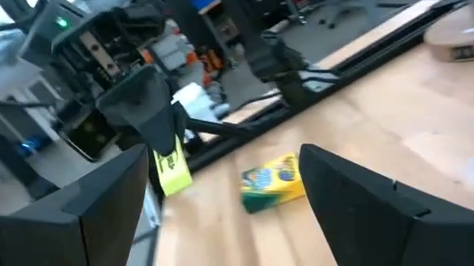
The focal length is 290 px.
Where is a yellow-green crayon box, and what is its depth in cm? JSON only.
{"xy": [272, 186], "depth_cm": 42.6}
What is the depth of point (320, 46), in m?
3.005
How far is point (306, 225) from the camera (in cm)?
36.7
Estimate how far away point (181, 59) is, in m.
2.760
